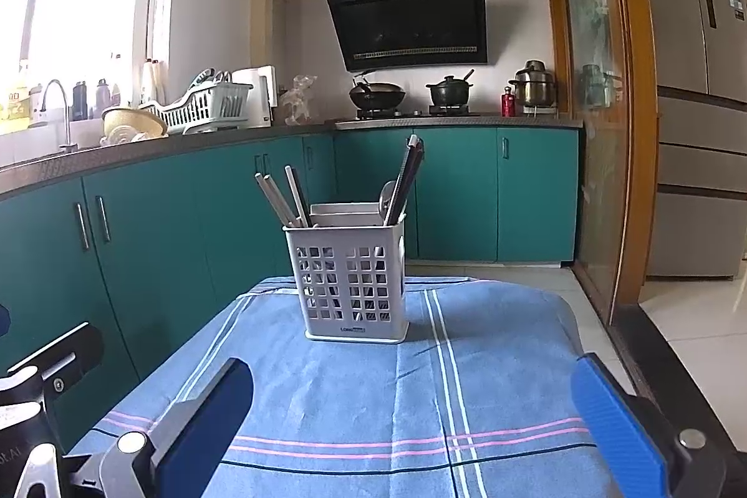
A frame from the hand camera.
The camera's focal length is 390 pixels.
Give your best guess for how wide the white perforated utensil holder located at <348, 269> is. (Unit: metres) approximately 0.140 m
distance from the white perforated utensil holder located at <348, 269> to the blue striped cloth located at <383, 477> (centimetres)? approximately 25.0 cm
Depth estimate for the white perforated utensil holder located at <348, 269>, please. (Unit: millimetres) approximately 458 mm
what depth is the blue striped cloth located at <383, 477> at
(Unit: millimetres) approximately 280 mm
